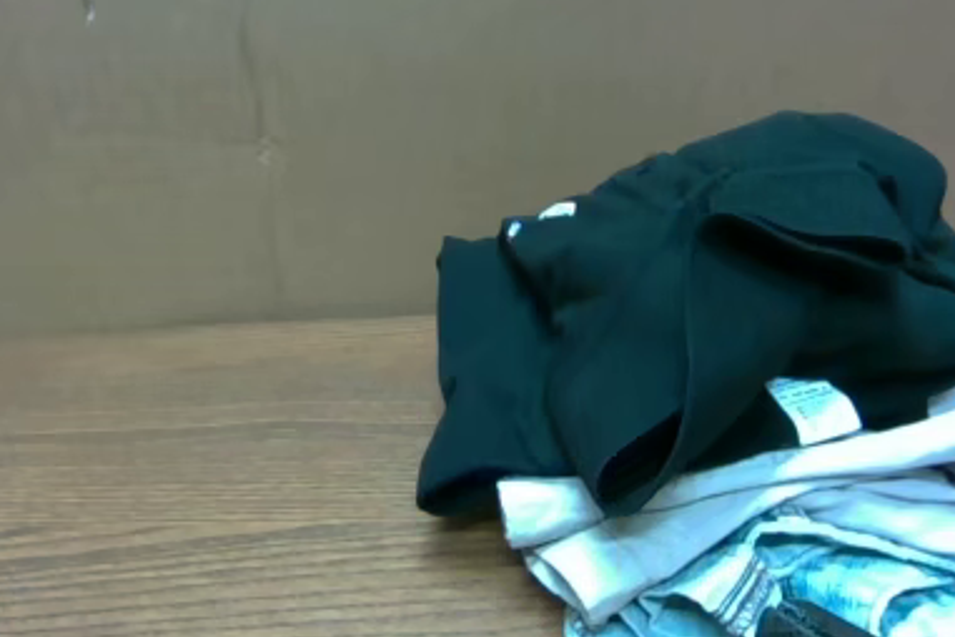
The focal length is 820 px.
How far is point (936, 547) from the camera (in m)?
0.303
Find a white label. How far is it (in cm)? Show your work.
Location: (813, 400)
Edges: (798, 378), (835, 438)
Size in pixels = √((835 - 798)² + (438 - 378)²) = 70 px
True size ≈ 2.7 cm
Distance = focal length × true size / size in pixels = 820 × 2.7 / 70 = 31.6 cm
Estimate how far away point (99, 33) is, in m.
0.549
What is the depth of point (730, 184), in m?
0.319
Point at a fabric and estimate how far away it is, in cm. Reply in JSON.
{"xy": [758, 262], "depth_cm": 29.7}
